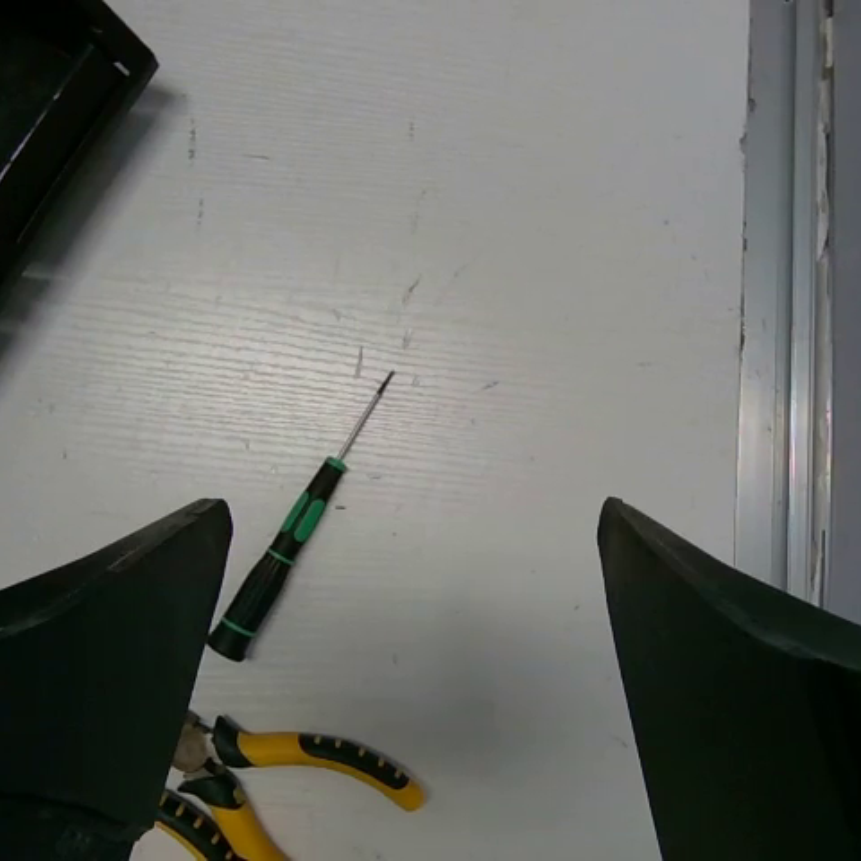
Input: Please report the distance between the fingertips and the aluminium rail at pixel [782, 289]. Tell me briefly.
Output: The gap is 29.4 centimeters.
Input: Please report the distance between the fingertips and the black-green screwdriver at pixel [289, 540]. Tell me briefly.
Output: The gap is 17.9 centimeters.
